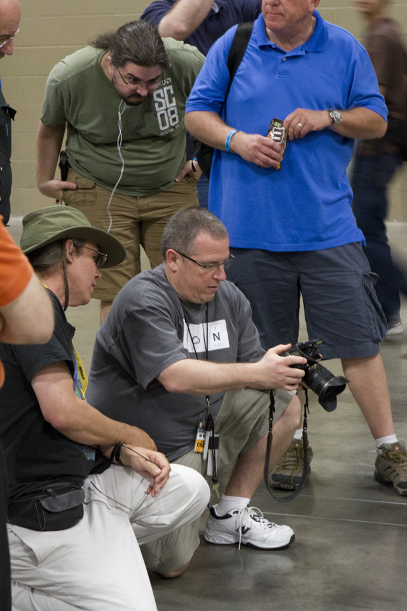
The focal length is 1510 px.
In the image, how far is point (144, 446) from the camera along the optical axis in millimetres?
3775

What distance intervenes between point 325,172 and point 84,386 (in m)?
1.28

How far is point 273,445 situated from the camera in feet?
14.5

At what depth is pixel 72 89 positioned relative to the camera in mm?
5945

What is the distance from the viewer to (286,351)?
154 inches

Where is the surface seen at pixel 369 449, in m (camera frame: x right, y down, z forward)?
(0.61, 0.53, 5.52)

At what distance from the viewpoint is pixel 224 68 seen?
4.78 metres

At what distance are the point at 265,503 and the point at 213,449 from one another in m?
0.69

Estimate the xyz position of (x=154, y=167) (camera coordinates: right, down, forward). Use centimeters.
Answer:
(-21, -58, 637)

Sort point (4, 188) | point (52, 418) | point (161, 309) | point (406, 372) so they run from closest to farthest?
point (52, 418) < point (161, 309) < point (4, 188) < point (406, 372)

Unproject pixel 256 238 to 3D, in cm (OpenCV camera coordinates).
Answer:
(17, -21, 482)

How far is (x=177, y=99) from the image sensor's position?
6.30 metres

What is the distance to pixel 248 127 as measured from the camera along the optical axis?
4.78 m

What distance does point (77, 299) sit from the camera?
3543 mm

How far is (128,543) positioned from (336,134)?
178cm

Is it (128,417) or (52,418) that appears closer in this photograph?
(52,418)

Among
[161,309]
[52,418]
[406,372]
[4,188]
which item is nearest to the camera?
[52,418]

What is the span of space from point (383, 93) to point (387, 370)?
1.27 metres

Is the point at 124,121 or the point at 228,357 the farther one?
the point at 124,121

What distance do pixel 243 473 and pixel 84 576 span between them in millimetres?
1224

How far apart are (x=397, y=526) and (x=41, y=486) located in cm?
148

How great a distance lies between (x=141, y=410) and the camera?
4.07 m
